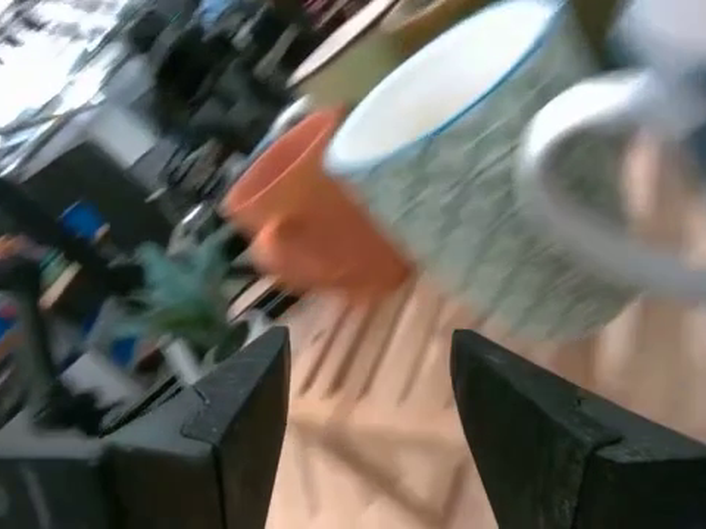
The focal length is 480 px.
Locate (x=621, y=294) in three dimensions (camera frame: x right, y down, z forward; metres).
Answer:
(0.099, 0.011, 0.179)

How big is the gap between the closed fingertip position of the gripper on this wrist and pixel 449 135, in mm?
61

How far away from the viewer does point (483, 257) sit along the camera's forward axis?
155mm

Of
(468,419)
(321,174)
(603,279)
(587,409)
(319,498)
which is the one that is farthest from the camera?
(319,498)

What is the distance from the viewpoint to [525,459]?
7.4 centimetres

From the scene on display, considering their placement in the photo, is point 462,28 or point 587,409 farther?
point 462,28

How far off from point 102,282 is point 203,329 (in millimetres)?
226

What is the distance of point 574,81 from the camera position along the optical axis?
13.7 cm

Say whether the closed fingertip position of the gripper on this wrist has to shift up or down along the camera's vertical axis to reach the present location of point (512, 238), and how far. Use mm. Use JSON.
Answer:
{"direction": "up", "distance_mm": 27}

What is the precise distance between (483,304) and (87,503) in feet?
0.520

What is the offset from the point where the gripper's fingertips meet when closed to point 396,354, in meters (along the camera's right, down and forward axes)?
(0.017, 0.029, 0.145)

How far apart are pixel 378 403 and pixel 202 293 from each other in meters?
0.461

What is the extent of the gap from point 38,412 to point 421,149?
91.8cm

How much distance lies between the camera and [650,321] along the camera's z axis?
0.175 metres

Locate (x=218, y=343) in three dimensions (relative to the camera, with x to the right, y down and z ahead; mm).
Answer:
(-188, 110, 652)

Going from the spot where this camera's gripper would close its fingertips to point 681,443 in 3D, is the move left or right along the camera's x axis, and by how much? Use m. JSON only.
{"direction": "right", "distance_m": 0.035}

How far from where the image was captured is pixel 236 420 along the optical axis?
0.064 metres

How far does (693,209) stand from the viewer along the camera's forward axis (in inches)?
7.95

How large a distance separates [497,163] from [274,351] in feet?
0.274

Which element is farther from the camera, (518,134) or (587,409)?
(518,134)

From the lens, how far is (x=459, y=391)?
98mm

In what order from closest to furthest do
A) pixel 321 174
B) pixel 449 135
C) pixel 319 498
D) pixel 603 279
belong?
pixel 449 135 → pixel 603 279 → pixel 321 174 → pixel 319 498

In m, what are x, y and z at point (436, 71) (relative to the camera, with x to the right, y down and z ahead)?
(0.032, -0.074, 0.184)

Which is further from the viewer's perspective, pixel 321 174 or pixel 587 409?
pixel 321 174

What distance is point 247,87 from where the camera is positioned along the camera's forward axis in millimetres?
425

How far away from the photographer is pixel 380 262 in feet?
0.934

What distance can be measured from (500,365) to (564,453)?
22mm
